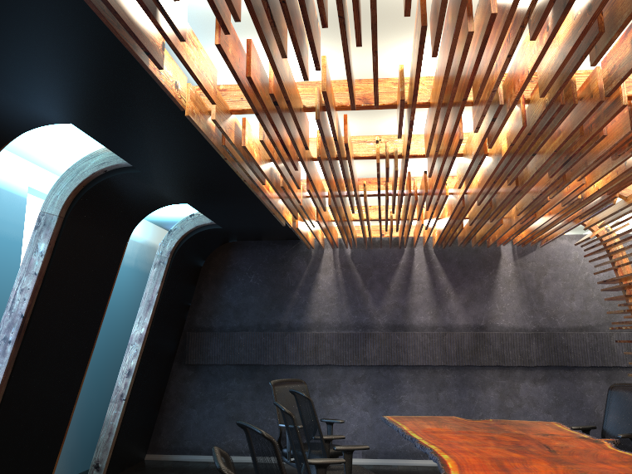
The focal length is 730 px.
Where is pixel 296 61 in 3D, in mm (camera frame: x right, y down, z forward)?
(-141, -1250, 5076)

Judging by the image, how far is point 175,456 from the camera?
10682mm

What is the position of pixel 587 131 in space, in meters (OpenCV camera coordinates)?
(1.79, -0.70, 4.80)

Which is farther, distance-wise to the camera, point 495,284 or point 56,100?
point 495,284

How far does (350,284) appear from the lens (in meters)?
10.8

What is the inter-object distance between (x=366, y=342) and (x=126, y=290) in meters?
3.72

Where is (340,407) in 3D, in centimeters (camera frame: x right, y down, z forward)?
(34, 234, 1058)

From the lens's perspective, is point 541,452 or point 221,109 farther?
point 541,452

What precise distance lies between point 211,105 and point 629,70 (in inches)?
98.7

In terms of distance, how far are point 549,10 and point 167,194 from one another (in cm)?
503

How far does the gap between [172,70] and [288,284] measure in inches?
284

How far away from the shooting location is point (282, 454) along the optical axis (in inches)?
308

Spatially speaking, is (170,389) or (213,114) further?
(170,389)

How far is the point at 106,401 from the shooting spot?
34.6 ft

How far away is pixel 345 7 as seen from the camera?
3.05 meters

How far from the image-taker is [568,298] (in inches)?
413

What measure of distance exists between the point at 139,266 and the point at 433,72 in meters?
7.72

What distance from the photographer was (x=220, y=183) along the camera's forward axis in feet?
21.9

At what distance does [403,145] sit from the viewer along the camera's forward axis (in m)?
5.63

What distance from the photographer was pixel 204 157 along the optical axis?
5.71 m

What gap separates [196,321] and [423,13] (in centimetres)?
851

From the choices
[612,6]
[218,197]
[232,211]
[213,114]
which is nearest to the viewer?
[612,6]

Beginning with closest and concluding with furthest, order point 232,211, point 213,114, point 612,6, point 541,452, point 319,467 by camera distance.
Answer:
1. point 612,6
2. point 213,114
3. point 319,467
4. point 541,452
5. point 232,211
